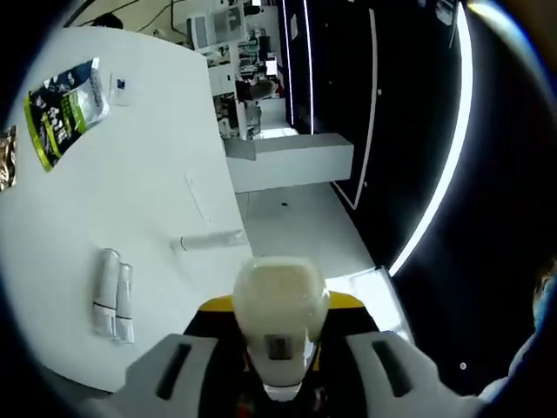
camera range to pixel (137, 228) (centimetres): 26.0
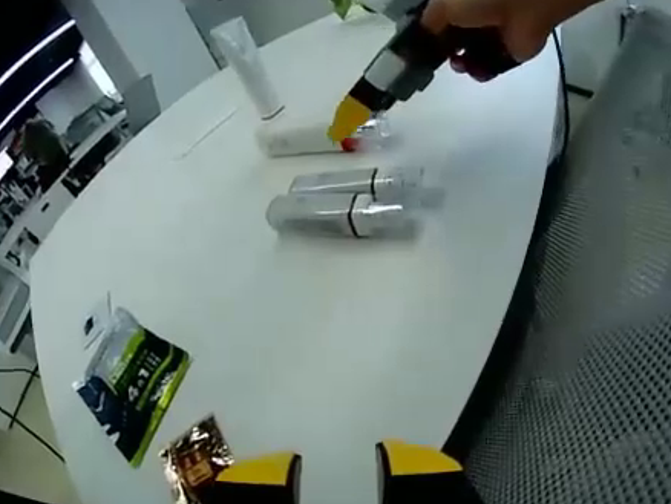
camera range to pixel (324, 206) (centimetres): 26.4
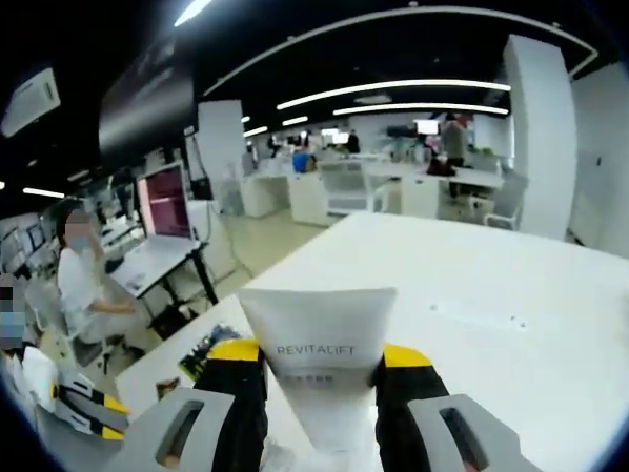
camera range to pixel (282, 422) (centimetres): 24.5
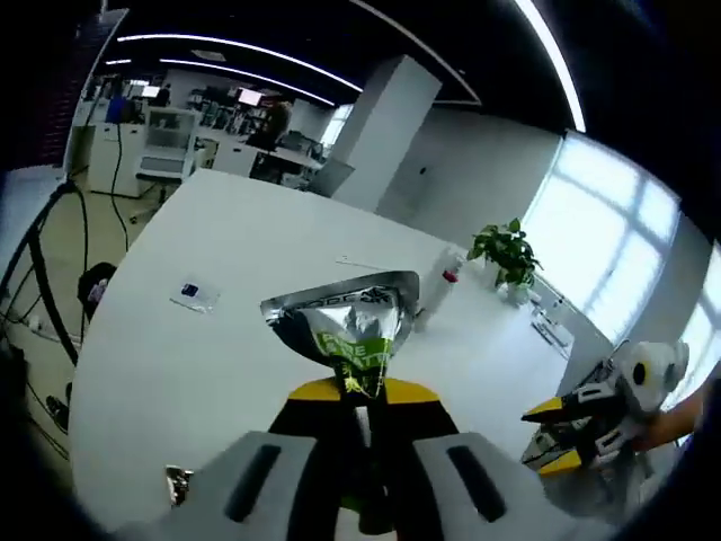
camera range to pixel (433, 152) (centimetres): 324.3
